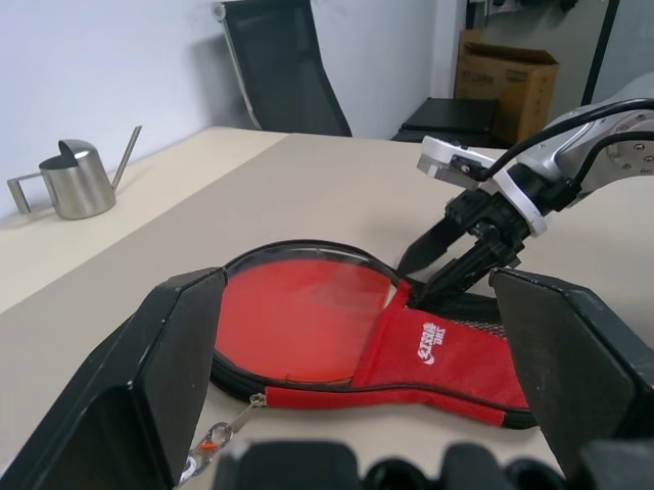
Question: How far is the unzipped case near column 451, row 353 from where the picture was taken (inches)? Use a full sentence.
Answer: The distance between the lens and the unzipped case near column 451, row 353 is 10.4 in.

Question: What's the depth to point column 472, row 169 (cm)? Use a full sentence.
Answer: Along the camera's viewing axis, point column 472, row 169 is 30.8 cm out.

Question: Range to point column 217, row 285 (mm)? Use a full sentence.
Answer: Looking through the camera, point column 217, row 285 is about 98 mm away.

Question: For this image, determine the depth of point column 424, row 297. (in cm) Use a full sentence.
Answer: The estimated depth of point column 424, row 297 from the camera is 32.0 cm.

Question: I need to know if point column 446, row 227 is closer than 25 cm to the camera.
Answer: no

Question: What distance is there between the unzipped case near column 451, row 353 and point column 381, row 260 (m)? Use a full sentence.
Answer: distance from the unzipped case near column 451, row 353 to point column 381, row 260 is roughly 0.145 m

